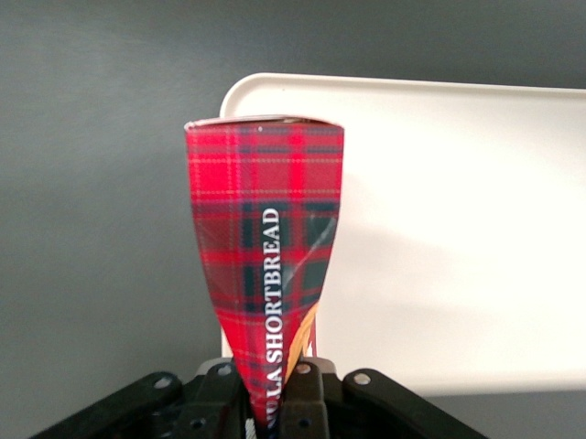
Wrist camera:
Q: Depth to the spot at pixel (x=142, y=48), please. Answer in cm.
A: 25.5 cm
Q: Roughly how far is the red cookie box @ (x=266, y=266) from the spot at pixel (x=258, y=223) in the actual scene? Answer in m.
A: 0.012 m
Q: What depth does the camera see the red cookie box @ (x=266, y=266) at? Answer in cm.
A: 9.7 cm
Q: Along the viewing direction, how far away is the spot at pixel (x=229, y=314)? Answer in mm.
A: 102 mm
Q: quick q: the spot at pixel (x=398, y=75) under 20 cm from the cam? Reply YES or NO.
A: NO
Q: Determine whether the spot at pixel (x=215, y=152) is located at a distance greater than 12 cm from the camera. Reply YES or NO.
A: NO
